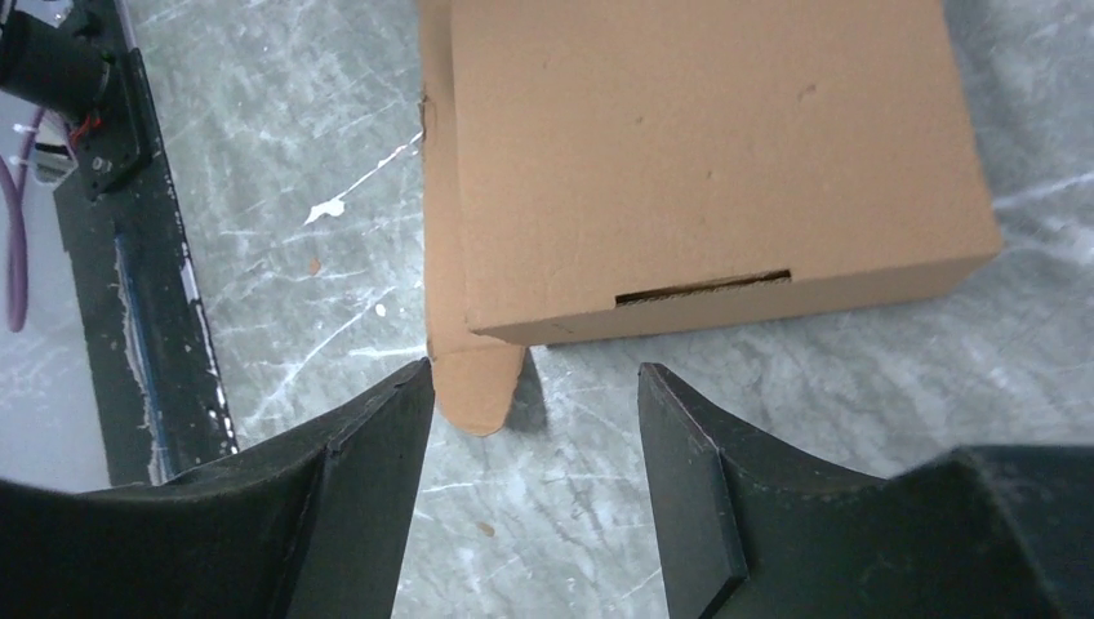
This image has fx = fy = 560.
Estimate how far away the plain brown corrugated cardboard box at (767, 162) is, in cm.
19.9
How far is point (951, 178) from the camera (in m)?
0.171
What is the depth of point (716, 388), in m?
0.250
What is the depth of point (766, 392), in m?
0.242
